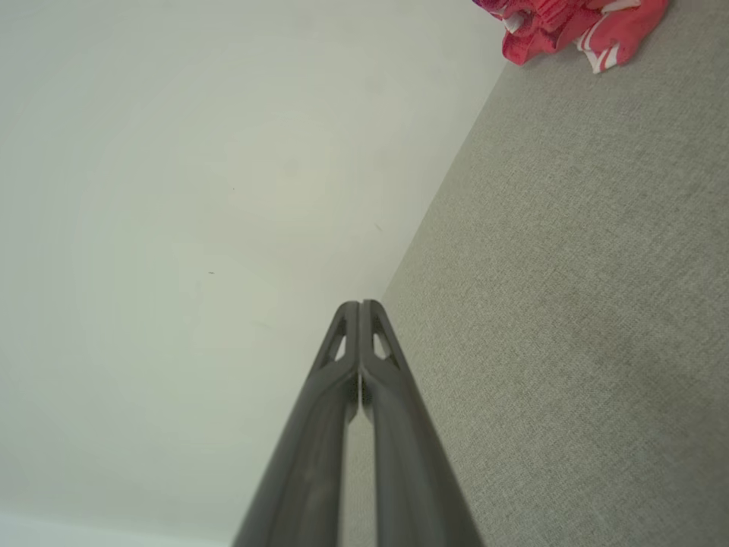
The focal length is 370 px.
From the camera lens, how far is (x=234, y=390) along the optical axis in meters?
0.741

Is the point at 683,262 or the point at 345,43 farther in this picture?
the point at 345,43

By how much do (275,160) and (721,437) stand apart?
0.576m

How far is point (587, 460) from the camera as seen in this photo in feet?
0.523

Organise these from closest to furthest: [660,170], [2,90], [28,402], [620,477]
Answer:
1. [620,477]
2. [660,170]
3. [2,90]
4. [28,402]

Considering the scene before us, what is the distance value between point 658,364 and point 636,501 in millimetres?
56

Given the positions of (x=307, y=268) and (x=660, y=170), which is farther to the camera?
(x=307, y=268)

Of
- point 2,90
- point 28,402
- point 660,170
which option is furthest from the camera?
point 28,402

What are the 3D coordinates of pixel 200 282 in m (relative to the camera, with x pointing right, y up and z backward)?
(-0.287, -0.017, -0.657)

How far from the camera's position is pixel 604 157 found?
0.715ft

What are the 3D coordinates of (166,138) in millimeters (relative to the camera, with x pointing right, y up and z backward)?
(-288, 196, -560)

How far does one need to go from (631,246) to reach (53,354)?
2.659 ft

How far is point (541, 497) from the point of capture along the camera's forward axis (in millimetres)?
173

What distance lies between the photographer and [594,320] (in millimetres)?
182

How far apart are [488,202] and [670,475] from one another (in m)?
0.253

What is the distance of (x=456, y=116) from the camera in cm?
56.3

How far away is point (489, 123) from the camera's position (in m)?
0.414

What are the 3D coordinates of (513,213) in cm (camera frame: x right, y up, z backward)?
(11.6, 4.7, -29.0)

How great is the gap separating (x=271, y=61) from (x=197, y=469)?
791 millimetres

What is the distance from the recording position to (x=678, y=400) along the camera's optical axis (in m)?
0.136

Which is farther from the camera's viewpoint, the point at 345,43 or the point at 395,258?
the point at 395,258

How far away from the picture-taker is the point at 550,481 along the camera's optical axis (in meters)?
0.172

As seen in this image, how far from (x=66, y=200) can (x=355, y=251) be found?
432 mm
